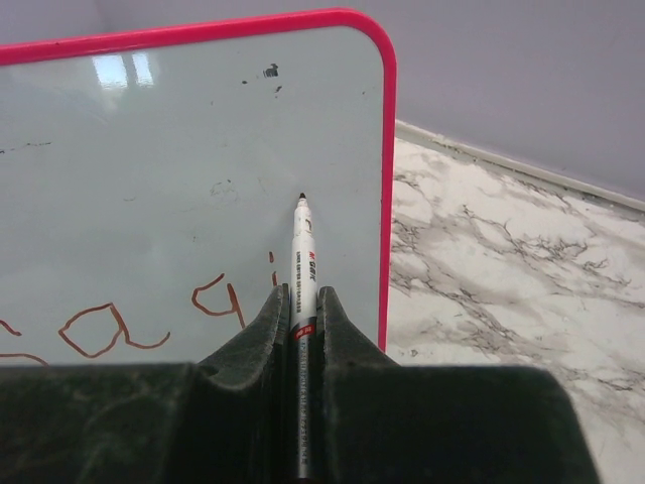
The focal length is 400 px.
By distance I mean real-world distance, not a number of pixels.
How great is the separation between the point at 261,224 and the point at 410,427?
17.4 centimetres

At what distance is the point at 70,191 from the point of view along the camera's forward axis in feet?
0.531

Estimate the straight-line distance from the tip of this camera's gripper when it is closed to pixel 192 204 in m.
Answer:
0.076

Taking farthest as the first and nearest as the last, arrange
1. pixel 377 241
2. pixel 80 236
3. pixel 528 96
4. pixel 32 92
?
pixel 528 96, pixel 377 241, pixel 80 236, pixel 32 92

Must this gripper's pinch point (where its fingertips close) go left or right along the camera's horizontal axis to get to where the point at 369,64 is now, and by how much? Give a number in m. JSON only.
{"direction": "right", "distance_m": 0.024}

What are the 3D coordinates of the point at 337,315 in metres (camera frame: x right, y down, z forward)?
(0.003, 0.020, 0.112)

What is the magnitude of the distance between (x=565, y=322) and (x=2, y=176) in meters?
0.466

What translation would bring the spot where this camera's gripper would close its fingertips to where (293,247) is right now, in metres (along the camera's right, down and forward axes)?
(-0.007, -0.018, 0.013)

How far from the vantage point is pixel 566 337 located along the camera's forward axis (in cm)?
39.7

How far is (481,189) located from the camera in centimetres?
50.7

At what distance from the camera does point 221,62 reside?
151 millimetres

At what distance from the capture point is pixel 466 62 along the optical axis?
485mm

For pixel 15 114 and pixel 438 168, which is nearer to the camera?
pixel 15 114

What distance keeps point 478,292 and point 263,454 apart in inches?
15.67

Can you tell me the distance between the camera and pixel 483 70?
0.483 metres

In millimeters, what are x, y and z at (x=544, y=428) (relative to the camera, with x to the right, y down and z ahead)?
(17, 14, 31)

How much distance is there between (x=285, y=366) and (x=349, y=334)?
1.8cm

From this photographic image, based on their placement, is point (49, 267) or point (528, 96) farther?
point (528, 96)

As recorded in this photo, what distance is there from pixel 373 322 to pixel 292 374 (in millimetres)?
161

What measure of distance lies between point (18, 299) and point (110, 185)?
7.6 cm

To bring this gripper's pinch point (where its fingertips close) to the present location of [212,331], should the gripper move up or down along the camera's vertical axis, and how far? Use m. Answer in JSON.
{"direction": "down", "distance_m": 0.031}

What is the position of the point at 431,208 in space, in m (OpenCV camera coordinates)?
(0.131, -0.045, 0.487)

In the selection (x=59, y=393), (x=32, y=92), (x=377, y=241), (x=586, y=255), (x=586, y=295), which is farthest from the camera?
(x=586, y=255)

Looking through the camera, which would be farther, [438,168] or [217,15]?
[217,15]

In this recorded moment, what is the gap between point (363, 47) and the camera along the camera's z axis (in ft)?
0.520

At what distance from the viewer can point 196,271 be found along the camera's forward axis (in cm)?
20.5

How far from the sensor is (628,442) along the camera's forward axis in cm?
34.4
